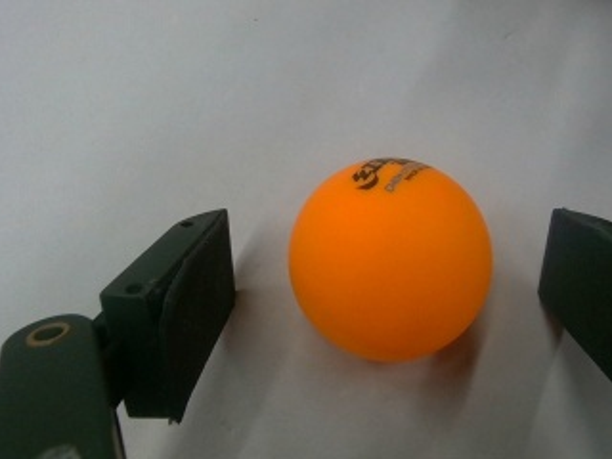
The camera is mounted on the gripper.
Which is farther out, the surface at (182, 69) or the orange ball at (391, 261)? Use a full sentence. Between the surface at (182, 69) and the orange ball at (391, 261), the more distant from the lens is the surface at (182, 69).
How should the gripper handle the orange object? Close the fingers gently on both sides so it doesn't roll away or get dented.
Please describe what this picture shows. An orange ball with dark printing on it sits on a pale surface between the dark fingers of a gripper.
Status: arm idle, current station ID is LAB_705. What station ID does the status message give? LAB_705
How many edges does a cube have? Twelve edges
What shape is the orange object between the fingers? It is round, like a sphere.
